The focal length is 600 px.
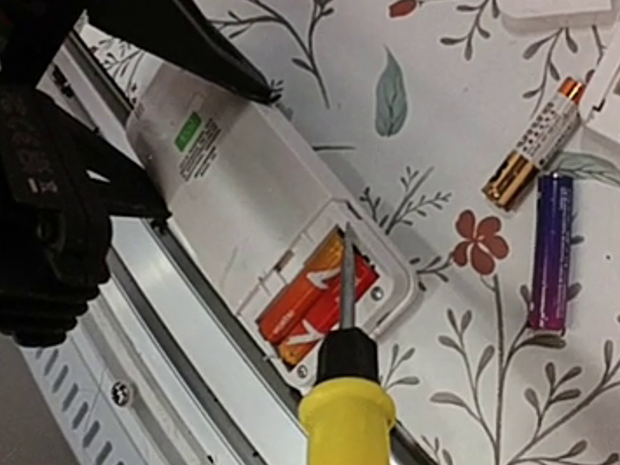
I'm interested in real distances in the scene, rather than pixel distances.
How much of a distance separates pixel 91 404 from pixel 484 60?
213mm

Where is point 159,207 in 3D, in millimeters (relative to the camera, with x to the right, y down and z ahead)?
(-57, -9, 221)

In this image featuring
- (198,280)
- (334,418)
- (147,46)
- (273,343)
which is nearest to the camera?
(334,418)

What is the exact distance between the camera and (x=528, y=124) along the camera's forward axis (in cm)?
16.8

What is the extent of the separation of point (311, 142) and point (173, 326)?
0.295 feet

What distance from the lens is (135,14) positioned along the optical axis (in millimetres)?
156

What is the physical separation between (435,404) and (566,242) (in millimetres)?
62

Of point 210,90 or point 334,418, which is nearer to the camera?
point 334,418

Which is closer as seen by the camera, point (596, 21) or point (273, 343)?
point (596, 21)

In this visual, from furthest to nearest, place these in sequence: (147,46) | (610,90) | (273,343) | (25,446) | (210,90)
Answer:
(25,446) > (210,90) > (273,343) > (147,46) > (610,90)

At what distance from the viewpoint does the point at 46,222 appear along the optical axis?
101 mm

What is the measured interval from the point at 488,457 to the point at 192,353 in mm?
116

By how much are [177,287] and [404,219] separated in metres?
0.097

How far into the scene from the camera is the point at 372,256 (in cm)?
17.7

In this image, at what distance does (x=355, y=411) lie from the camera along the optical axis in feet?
0.338

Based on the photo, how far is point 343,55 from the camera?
0.206 meters

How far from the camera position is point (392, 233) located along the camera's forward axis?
0.188 meters

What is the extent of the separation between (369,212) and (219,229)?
0.169 ft

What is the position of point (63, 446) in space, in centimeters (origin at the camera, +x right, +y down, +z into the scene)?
(-11.9, 10.2, 25.8)

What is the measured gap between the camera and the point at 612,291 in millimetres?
150

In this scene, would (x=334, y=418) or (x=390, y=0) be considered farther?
(x=390, y=0)

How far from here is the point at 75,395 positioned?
0.256 meters

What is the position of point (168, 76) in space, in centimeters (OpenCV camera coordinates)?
(-5.6, -6.1, 22.3)
